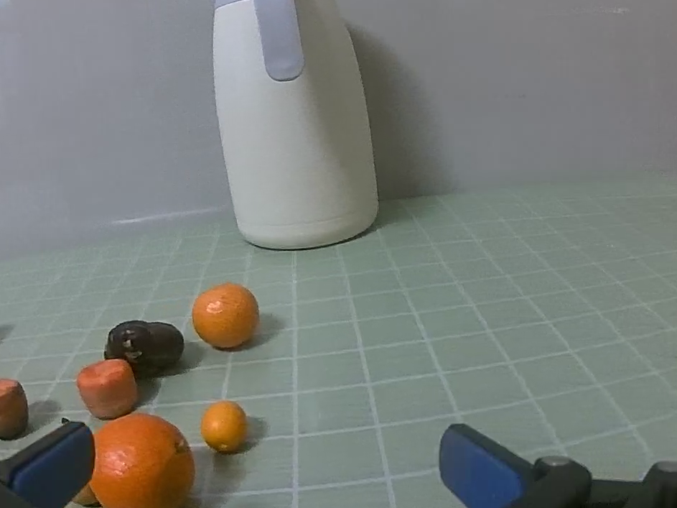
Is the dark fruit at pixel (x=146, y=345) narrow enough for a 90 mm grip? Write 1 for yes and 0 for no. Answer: 1
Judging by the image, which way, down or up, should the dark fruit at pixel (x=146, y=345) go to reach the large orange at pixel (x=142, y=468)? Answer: Down
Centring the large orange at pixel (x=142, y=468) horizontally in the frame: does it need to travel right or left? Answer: Right
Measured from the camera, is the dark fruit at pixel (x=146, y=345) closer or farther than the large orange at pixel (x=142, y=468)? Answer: Farther
